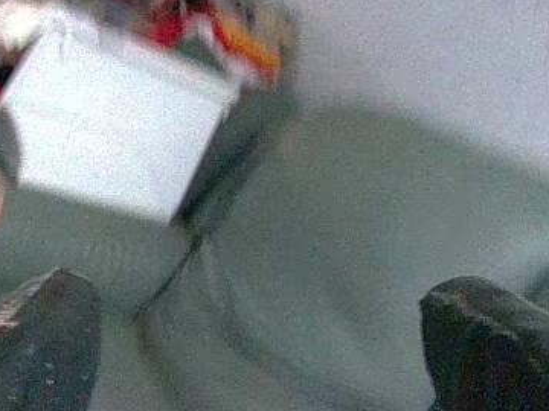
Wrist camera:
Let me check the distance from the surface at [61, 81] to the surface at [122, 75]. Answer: 104 mm.
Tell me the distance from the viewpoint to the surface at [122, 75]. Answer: 1034 mm.
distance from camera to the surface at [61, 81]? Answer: 982 mm.
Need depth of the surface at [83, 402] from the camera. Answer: 88 mm.
